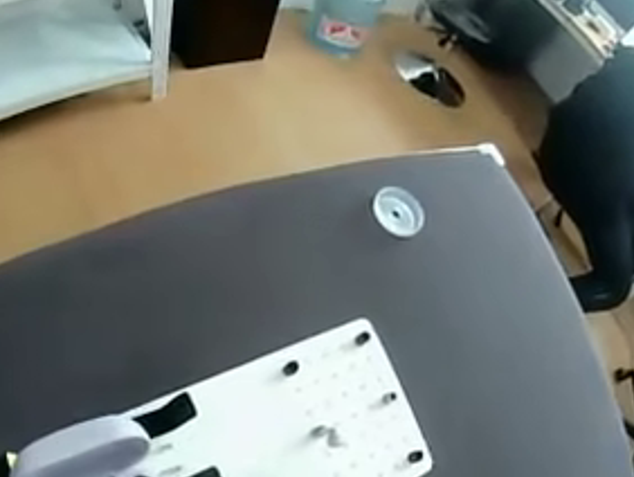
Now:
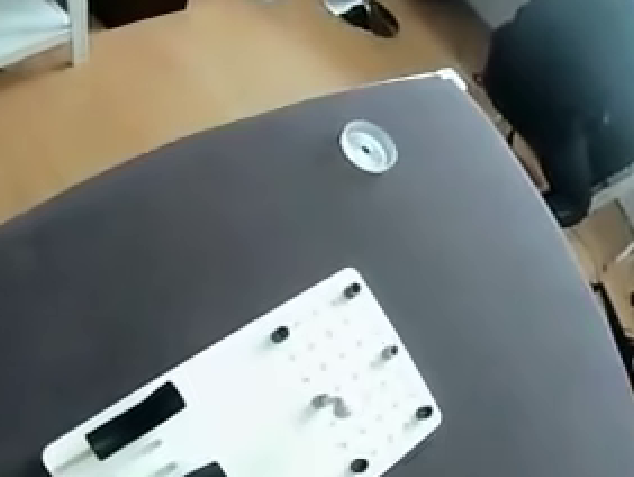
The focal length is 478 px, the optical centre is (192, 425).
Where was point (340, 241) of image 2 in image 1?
[360, 295]
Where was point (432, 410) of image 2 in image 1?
[423, 456]
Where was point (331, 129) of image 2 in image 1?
[367, 191]
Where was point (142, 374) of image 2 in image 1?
[163, 386]
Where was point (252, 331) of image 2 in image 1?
[267, 363]
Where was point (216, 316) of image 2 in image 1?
[237, 346]
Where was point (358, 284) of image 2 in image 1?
[368, 334]
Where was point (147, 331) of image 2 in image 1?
[175, 350]
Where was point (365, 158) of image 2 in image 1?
[393, 222]
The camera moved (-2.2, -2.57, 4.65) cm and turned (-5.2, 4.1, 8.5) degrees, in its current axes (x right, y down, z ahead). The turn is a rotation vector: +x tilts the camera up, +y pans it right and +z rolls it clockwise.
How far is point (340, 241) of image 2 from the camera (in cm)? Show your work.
Same point in image 1: (360, 295)
Lens distortion: too large to triangulate
Estimated depth ≈ 38.6 cm
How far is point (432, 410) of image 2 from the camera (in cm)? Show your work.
Same point in image 1: (423, 456)
Lens distortion: too large to triangulate
Estimated depth ≈ 37.3 cm
